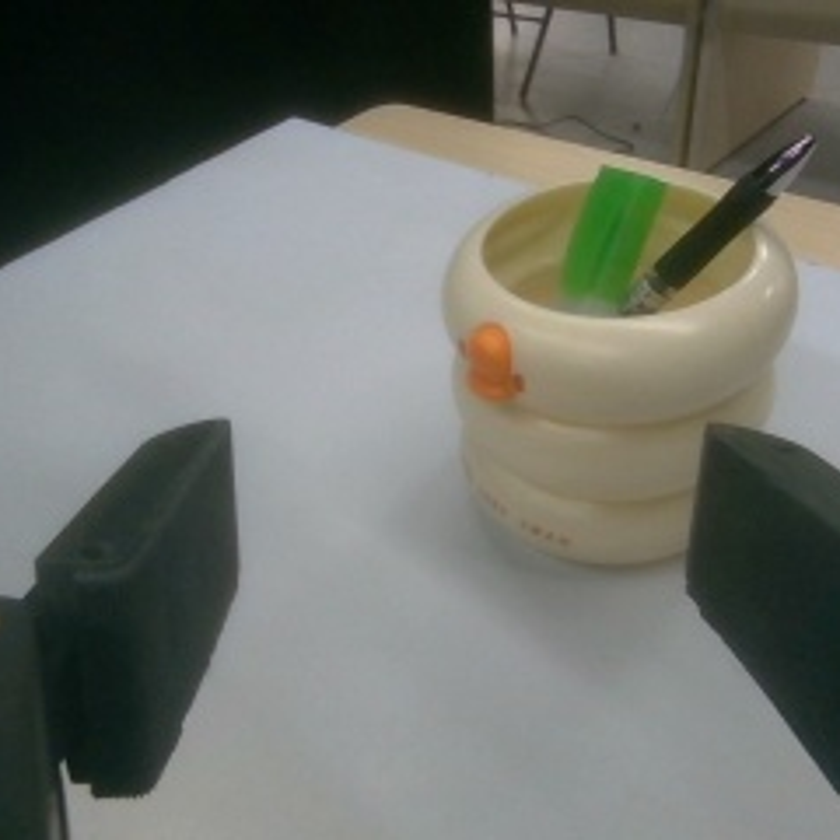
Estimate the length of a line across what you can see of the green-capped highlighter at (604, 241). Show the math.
True size ≈ 2.1 cm
Edge pixels: (576, 231), (638, 254)
Size in the image = √((638 − 576)² + (254 − 231)²) = 66 px
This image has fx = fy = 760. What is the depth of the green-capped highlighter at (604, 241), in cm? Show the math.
Depth = focal length × true size ÷ size in the image = 760 × 2.1 ÷ 66 = 24.2 cm
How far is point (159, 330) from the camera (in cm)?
40.2
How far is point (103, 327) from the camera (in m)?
0.411
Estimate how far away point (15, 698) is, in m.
0.055
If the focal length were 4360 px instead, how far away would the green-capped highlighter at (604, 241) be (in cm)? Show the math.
Depth = focal length × true size ÷ size in the image = 4360 × 2.1 ÷ 66 = 138.7 cm
